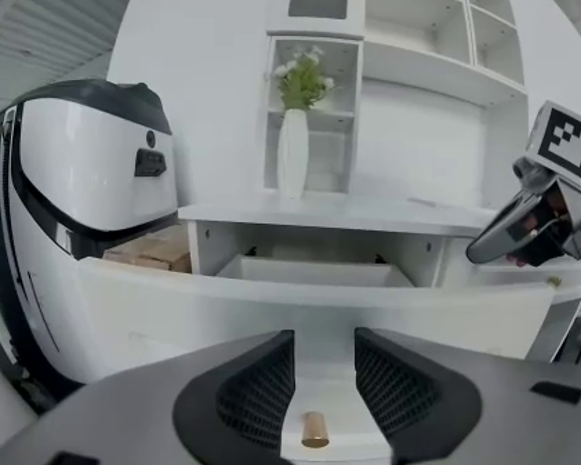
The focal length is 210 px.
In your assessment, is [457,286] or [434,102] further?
[434,102]

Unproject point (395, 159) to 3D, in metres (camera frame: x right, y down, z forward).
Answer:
(0.426, -0.308, 0.765)

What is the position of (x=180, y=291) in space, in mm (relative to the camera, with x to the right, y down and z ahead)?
(-72, 38, 128)

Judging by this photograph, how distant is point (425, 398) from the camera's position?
0.184 feet

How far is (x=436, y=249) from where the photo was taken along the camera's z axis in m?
0.271

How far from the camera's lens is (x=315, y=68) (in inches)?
16.51

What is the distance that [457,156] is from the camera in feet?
2.360

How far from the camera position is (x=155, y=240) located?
36.2 centimetres

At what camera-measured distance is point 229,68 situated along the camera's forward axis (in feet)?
2.478

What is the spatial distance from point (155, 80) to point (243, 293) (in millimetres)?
1205

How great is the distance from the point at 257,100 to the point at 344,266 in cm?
75.7

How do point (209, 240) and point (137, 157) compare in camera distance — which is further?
point (137, 157)

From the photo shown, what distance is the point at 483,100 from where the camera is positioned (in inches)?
22.80

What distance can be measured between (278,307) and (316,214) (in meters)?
0.166

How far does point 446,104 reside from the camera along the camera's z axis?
0.672 m

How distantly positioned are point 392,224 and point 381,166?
0.638 metres

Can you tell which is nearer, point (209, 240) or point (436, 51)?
point (209, 240)

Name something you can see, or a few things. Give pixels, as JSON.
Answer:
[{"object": "brass post", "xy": [315, 429]}]
